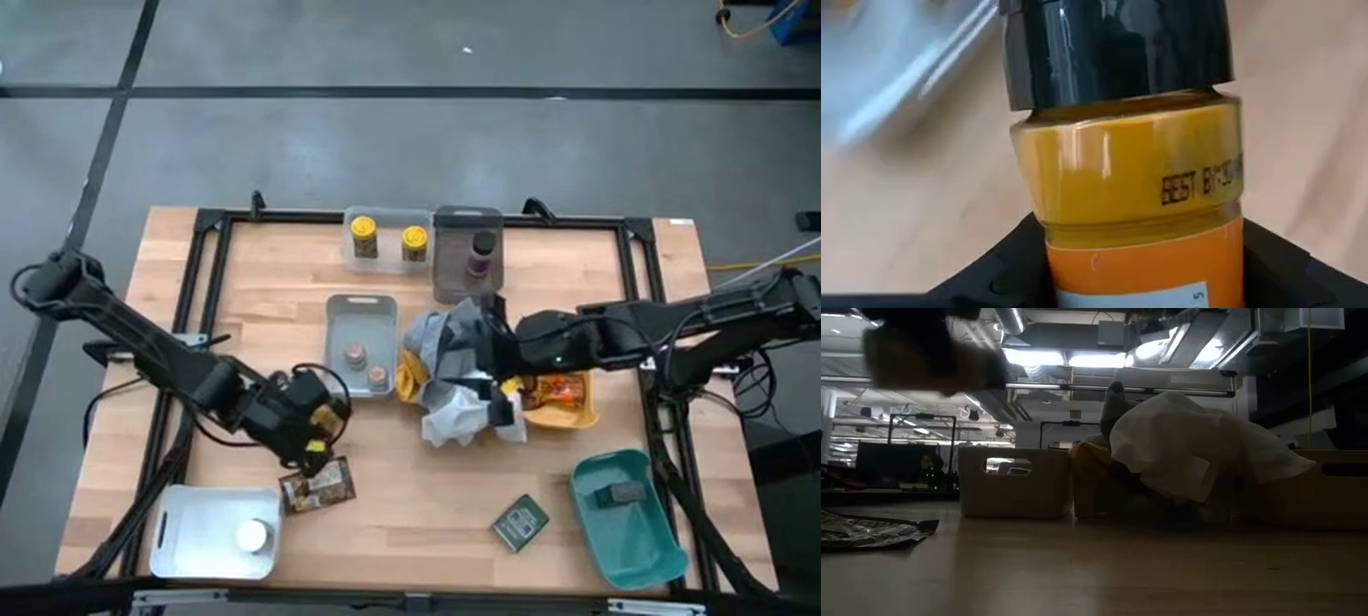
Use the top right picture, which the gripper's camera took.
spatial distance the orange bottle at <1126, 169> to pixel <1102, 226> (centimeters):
1.0
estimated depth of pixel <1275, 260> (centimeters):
7.2
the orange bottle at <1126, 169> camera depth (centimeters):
6.4
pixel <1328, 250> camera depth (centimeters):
28.4
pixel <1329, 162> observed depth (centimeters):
29.2
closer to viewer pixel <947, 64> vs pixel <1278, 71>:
pixel <947, 64>
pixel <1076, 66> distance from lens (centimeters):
6.6
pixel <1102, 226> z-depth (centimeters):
6.7
